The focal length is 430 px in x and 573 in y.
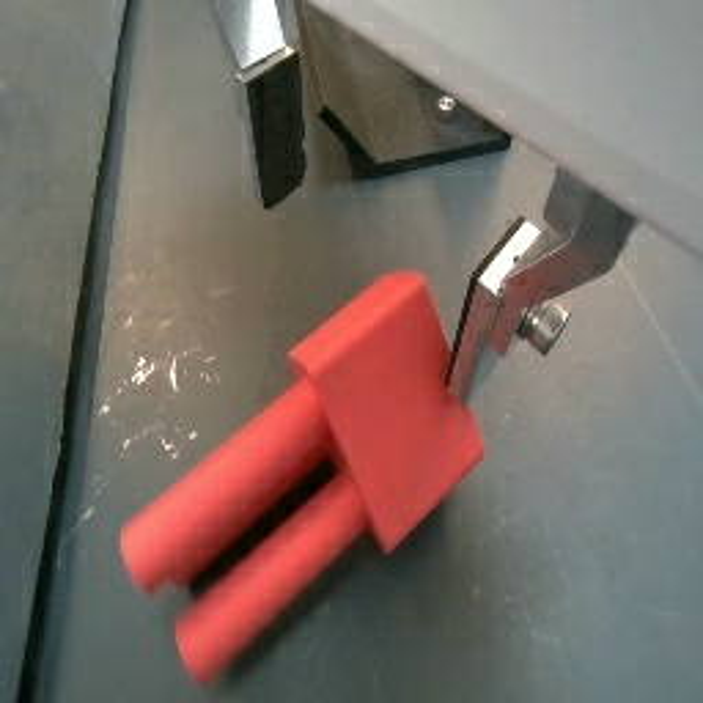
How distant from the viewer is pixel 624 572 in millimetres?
142

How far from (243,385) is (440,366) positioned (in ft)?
0.29

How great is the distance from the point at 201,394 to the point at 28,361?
6.6 cm

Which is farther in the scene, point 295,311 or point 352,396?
point 295,311

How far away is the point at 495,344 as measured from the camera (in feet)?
0.40

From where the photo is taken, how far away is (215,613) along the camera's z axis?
0.12 m

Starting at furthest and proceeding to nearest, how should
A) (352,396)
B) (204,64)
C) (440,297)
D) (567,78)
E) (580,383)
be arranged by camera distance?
1. (204,64)
2. (440,297)
3. (580,383)
4. (352,396)
5. (567,78)

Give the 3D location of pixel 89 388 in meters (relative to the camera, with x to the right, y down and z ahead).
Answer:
(-0.109, 0.012, 0.183)

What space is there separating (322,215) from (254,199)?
0.04 metres

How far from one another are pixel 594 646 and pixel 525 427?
0.06 metres

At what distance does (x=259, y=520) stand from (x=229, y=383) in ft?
0.16

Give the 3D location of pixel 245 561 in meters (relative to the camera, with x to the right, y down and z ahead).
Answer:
(-0.030, 0.048, 0.131)

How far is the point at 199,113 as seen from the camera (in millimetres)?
265

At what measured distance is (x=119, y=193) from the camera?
0.24 m

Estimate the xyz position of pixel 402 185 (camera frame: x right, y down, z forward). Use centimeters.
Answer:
(3.1, -6.6, 22.9)

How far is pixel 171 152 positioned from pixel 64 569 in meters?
0.18

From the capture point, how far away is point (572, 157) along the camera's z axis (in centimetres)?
6.3

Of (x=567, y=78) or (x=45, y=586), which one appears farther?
(x=45, y=586)

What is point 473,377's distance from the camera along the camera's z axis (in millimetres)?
131

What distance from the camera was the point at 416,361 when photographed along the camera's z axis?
12.6 centimetres

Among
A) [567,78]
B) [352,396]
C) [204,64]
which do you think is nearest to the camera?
[567,78]

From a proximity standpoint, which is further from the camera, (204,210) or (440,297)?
(204,210)

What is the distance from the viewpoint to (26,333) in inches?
6.70
